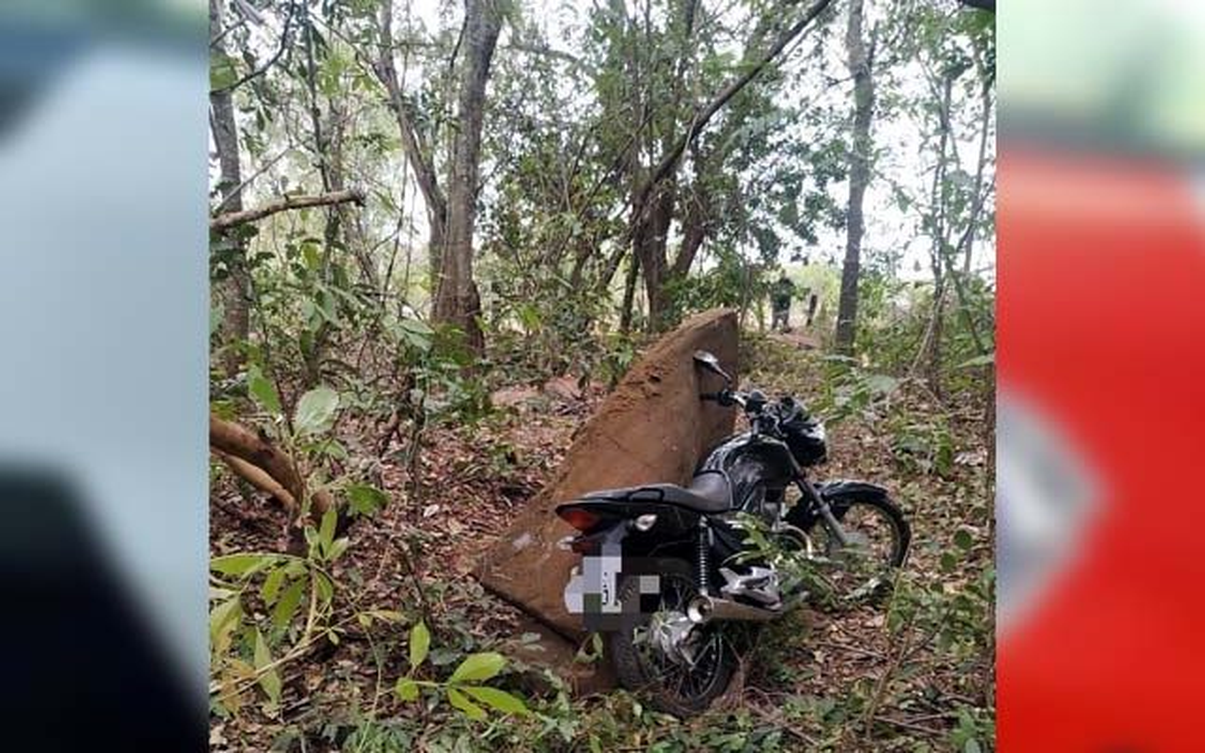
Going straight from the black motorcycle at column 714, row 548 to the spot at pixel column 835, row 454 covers 70 cm.
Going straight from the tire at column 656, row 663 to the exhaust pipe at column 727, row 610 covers 36 cm.
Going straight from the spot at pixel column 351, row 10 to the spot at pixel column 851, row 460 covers 296 cm.
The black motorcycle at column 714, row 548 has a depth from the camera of 429 cm.
